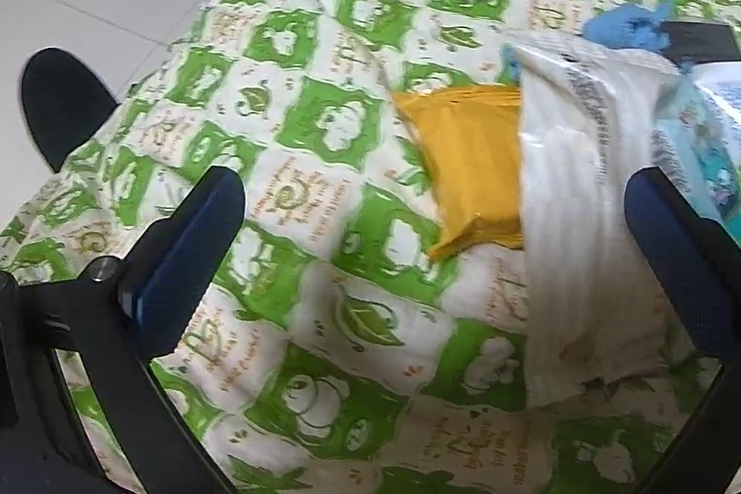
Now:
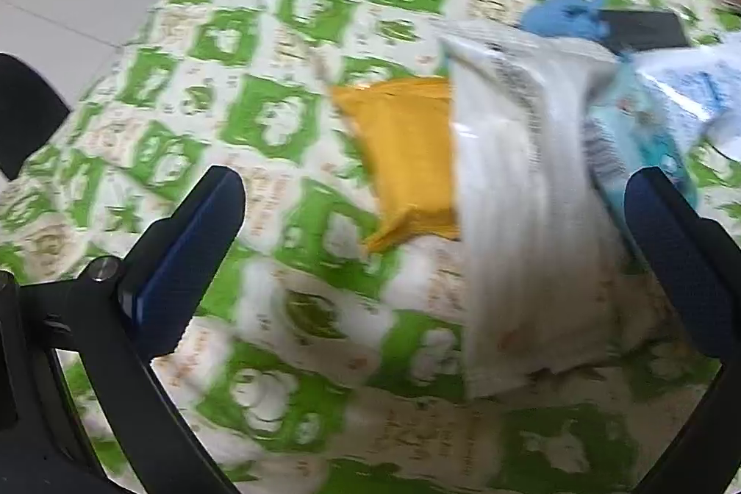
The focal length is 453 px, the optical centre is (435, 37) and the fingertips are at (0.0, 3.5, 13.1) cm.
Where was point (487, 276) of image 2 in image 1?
[550, 285]
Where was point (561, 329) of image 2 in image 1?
[620, 340]
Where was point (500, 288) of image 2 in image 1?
[563, 298]
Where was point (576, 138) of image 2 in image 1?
[647, 150]
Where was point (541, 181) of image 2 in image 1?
[608, 192]
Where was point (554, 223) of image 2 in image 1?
[620, 234]
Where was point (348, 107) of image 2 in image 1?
[409, 113]
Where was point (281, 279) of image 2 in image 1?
[340, 285]
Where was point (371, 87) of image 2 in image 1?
[433, 94]
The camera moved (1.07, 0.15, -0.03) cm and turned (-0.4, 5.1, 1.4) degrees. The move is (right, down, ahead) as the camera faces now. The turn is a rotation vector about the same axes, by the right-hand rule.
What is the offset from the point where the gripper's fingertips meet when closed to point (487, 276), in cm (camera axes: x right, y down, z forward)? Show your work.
Same point in image 1: (550, 285)
Lens distortion: too large to triangulate
Depth by eye ≈ 12.1 cm
Right of the camera ≈ 1.5 cm
Down from the camera ≈ 7.1 cm
From the fingertips = (right, down, depth) - fingertips = (1.5, 7.1, 12.1) - (0.0, 3.5, 13.1) = (1.5, 3.6, -1.0) cm
If I closed now, would that point be between the fingertips? no
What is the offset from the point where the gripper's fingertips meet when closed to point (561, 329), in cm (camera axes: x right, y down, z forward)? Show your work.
Same point in image 1: (620, 340)
Lens distortion: too large to triangulate
Depth by eye ≈ 12.2 cm
Right of the camera ≈ 4.2 cm
Down from the camera ≈ 9.6 cm
From the fingertips = (right, down, depth) - fingertips = (4.2, 9.6, 12.2) - (0.0, 3.5, 13.1) = (4.2, 6.1, -0.9) cm
If I closed now, would that point be between the fingertips? no
